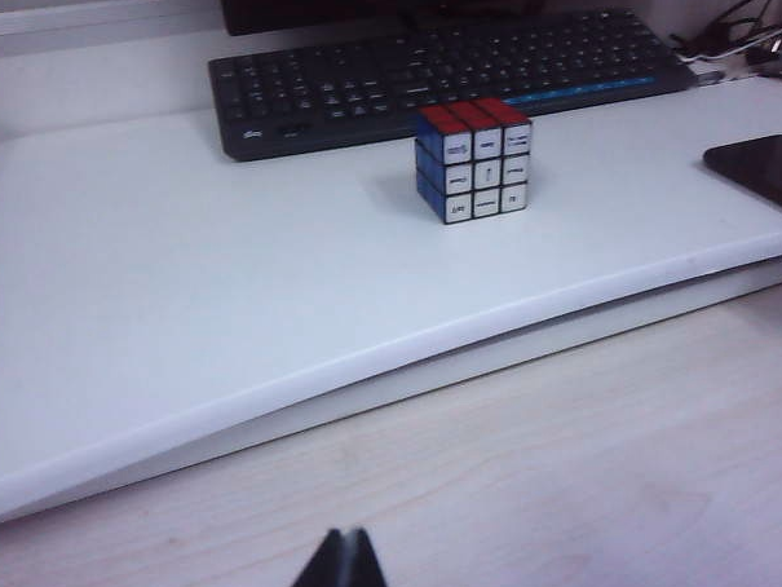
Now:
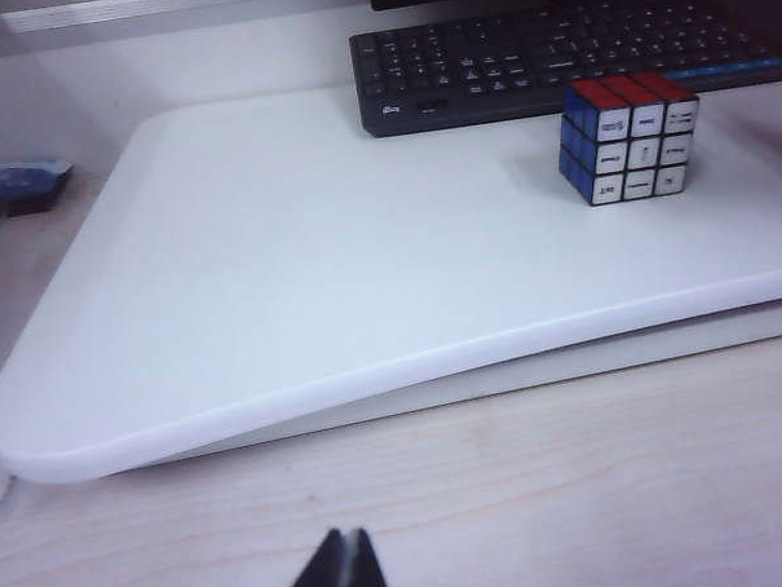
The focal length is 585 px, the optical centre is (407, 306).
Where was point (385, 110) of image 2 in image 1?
[247, 135]
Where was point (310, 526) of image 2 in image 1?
[171, 571]
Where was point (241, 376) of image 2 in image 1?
[84, 420]
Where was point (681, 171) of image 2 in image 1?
[523, 189]
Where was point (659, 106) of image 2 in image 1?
[497, 130]
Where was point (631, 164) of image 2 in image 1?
[477, 184]
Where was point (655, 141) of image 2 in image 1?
[497, 162]
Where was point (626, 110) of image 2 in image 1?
[468, 134]
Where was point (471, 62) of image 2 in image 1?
[331, 87]
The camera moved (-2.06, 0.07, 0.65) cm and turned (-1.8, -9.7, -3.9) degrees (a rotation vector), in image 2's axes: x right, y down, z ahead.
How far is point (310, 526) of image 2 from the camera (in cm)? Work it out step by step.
Match in image 1: (171, 571)
Lens distortion: small
With the camera's turn undone = (171, 571) rotated by (1.8, 9.7, 3.9) degrees = (267, 524)
Shift in x = 267 - 310 = -43 px
Pixels from centre = 267 - 407 = -140 px
Depth = (focal length * move right - pixels from centre * move ahead) / shift = (585 * (-2.06) - (-140) * 0.65) / (-43) = (-1205.1 - (-91)) / (-43) = -1114.1 / (-43) = 25.9 cm
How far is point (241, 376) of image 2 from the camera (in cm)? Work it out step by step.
Match in image 1: (84, 420)
Lens distortion: small
With the camera's turn undone = (84, 420) rotated by (1.8, 9.7, 3.9) degrees = (199, 376)
Shift in x = 199 - 241 = -42 px
Pixels from centre = 199 - 407 = -208 px
Depth = (focal length * move right - pixels from centre * move ahead) / shift = (585 * (-2.06) - (-208) * 0.65) / (-42) = (-1205.1 - (-135.2)) / (-42) = -1069.9 / (-42) = 25.5 cm
